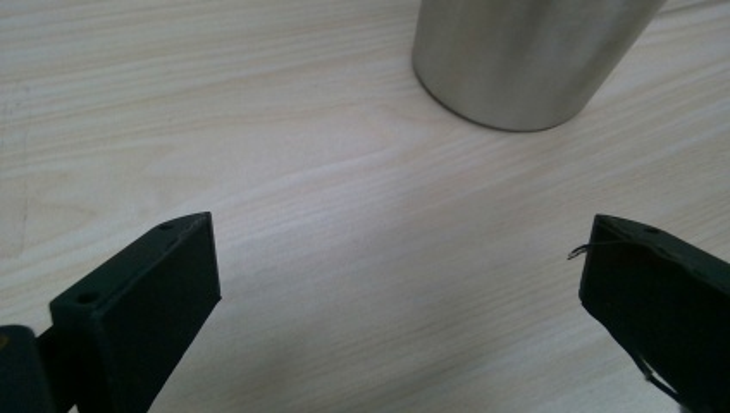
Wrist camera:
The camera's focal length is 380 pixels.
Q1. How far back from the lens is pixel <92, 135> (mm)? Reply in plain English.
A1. The camera depth at pixel <92, 135> is 176 mm.

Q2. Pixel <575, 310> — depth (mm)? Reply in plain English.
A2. In this image, the depth of pixel <575, 310> is roughly 146 mm.

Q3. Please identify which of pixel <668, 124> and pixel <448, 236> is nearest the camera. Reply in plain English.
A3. Depth-wise, of pixel <668, 124> and pixel <448, 236>, the nearer is pixel <448, 236>.

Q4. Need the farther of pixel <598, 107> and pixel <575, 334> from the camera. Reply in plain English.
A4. Of pixel <598, 107> and pixel <575, 334>, the more remote from the camera is pixel <598, 107>.

